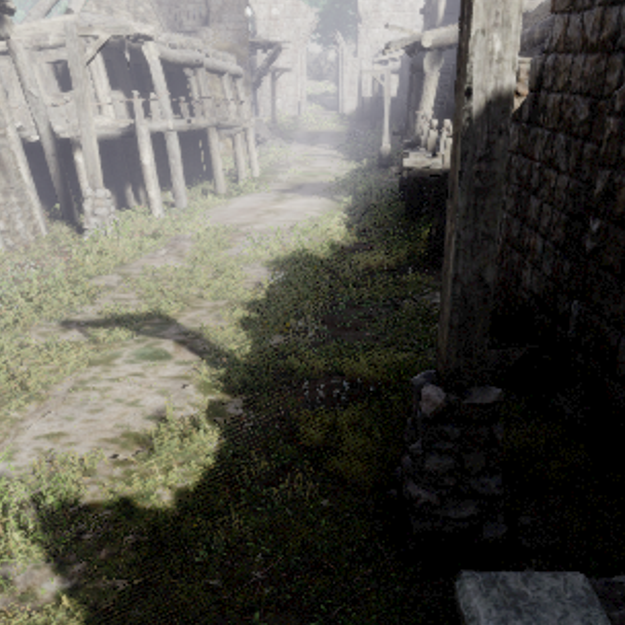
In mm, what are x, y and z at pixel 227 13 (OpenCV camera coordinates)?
(-4895, -16794, 41927)

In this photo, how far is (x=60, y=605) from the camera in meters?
3.91

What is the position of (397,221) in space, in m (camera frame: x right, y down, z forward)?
(2.38, -2.37, 18.91)

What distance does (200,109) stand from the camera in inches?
1035

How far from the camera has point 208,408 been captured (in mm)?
6943

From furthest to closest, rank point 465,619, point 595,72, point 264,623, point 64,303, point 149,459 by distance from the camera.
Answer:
1. point 64,303
2. point 595,72
3. point 149,459
4. point 264,623
5. point 465,619

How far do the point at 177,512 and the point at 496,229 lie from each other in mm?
3183

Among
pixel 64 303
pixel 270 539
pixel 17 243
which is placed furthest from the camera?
pixel 17 243

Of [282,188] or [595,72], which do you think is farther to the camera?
[282,188]

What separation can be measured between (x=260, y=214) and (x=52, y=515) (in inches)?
638

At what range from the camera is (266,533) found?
461cm

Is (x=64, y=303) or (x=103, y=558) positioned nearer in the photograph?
(x=103, y=558)

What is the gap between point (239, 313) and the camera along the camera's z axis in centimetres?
984

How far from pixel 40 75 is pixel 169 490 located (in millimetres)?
21790

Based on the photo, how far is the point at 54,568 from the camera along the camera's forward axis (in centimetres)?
434

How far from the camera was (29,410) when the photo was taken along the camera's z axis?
695cm

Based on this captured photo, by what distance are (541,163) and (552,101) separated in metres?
0.72

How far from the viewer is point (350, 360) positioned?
797cm

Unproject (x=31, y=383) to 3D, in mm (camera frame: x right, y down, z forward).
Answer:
(-3111, 830, 7325)

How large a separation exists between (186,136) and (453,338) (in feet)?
92.2

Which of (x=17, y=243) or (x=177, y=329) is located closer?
(x=177, y=329)

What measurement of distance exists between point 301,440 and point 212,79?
130 feet

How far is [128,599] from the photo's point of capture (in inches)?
168
